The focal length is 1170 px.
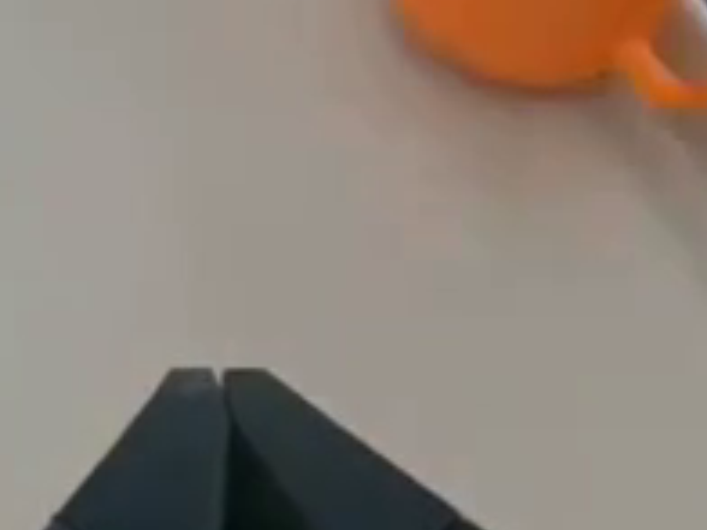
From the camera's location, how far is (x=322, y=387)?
0.271m

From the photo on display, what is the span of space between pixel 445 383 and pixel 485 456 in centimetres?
2.0

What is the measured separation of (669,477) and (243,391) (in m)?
0.199

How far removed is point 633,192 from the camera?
346 mm

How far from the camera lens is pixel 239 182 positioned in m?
0.307

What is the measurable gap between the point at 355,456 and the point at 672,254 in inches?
10.20

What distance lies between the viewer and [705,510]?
0.906 feet

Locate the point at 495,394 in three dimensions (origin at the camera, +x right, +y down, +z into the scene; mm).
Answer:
(31, 30, 284)

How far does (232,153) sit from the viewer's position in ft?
1.028

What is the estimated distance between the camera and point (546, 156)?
13.64 inches

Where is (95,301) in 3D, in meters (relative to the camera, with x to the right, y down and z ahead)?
(-0.060, 0.008, 0.269)

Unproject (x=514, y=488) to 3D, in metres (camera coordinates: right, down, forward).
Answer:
(0.033, 0.048, 0.268)

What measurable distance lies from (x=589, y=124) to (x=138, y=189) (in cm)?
13.9

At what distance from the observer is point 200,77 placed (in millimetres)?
329

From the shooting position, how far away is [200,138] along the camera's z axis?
31.4 centimetres

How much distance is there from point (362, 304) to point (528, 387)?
43 mm

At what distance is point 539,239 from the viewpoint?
32.4cm
